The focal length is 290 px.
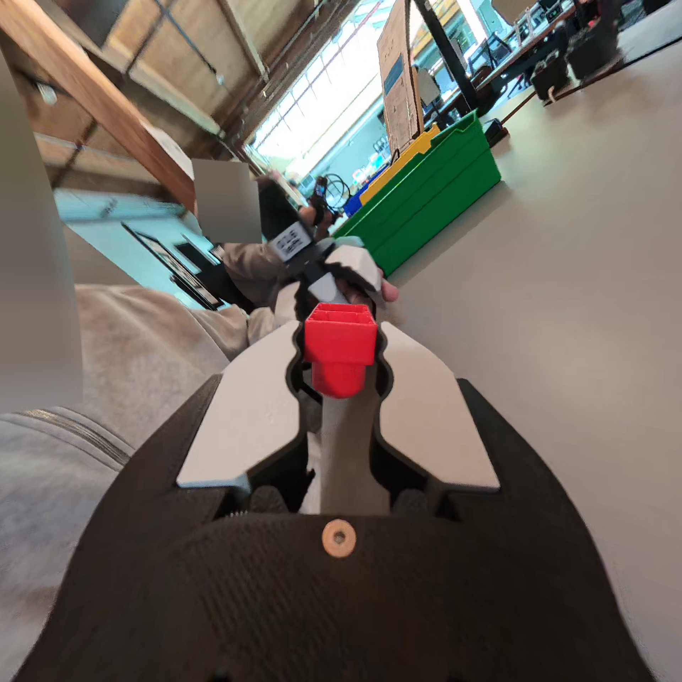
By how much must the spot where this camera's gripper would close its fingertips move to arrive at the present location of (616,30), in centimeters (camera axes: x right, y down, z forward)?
(44.6, -49.5, 31.8)

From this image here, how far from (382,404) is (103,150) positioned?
18.421 ft

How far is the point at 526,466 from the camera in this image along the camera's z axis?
0.068 meters

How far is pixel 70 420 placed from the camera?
0.232 meters

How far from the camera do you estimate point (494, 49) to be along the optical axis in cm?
440.4

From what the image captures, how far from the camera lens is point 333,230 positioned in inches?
66.58

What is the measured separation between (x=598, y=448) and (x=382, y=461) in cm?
11.2

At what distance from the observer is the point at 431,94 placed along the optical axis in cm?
317.3

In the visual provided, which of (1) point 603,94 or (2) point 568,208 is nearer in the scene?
(2) point 568,208

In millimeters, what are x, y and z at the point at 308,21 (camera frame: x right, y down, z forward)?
(-493, -4850, 4344)

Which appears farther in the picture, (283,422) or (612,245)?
(612,245)

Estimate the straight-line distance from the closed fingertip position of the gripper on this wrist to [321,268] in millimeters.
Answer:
157

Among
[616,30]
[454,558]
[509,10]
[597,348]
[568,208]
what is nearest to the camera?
[454,558]

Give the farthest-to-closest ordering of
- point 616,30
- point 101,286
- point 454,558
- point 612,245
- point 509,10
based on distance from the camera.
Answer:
point 509,10 > point 616,30 > point 101,286 > point 612,245 > point 454,558

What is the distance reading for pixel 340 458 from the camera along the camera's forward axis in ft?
0.799

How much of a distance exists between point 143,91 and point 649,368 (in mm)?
5395

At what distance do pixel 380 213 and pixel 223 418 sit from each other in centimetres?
43.5

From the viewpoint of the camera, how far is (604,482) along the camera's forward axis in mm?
114

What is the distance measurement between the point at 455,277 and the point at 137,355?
0.364 m

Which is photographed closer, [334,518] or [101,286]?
[334,518]

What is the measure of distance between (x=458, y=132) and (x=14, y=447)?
57.0cm

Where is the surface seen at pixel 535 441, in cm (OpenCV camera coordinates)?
(9.7, 5.0, 14.3)

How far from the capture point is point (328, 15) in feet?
15.586

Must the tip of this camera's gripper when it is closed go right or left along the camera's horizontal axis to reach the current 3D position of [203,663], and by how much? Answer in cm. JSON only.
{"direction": "left", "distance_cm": 1.8}

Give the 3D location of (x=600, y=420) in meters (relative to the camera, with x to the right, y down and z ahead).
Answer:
(0.118, 0.036, 0.130)

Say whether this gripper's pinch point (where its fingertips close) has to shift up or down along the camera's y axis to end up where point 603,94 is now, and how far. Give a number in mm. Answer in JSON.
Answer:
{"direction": "up", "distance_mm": 329}

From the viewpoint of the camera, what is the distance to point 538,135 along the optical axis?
457 mm
